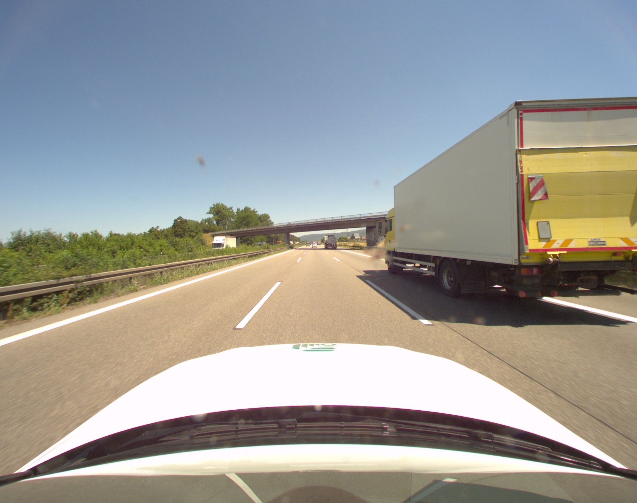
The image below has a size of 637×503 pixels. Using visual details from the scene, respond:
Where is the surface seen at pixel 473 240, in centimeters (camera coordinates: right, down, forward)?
(351, -25, 628)

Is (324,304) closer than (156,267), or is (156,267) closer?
(324,304)

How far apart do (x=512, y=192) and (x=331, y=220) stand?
196 feet

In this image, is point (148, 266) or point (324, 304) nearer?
point (324, 304)

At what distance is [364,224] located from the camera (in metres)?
59.4

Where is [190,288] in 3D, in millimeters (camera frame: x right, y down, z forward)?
(-4555, 1277, 9527)

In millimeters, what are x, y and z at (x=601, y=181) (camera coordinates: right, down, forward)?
(3909, -963, 3831)

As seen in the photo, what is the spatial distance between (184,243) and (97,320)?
71.9m

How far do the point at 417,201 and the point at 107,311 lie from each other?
9.40 meters

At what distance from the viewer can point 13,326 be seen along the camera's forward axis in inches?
204

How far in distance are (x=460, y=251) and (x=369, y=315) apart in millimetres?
3052

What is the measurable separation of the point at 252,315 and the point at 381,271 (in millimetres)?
9454

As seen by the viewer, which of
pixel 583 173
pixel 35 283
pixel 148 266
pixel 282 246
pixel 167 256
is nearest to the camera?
pixel 583 173

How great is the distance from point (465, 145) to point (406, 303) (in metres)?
3.93

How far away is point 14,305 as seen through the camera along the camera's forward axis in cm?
579

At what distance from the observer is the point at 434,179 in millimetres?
8128

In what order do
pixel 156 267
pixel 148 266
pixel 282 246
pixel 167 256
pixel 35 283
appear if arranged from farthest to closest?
pixel 282 246 → pixel 167 256 → pixel 148 266 → pixel 156 267 → pixel 35 283

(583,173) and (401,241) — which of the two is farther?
(401,241)

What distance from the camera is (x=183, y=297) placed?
7.75m

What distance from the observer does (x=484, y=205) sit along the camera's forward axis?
581 cm

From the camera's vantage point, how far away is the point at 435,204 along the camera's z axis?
809 cm

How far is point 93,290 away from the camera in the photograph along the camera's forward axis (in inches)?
328

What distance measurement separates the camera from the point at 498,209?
17.7 feet
